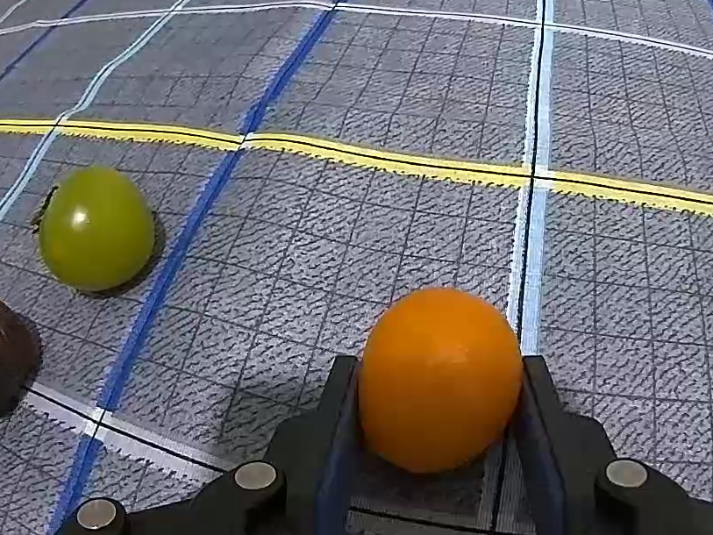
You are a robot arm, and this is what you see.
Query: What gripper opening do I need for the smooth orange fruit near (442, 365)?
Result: My estimate is 0.032 m.
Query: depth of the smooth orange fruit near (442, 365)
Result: The depth is 0.097 m.
